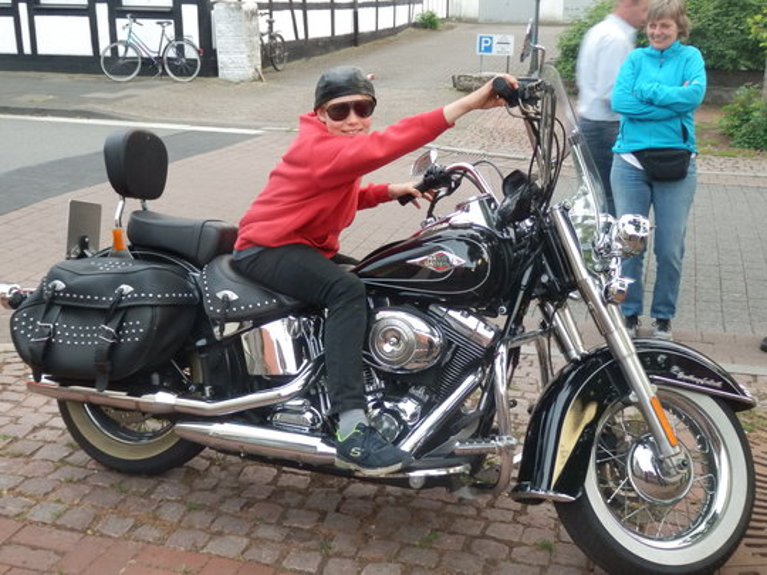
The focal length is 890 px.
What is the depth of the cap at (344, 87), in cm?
250.0
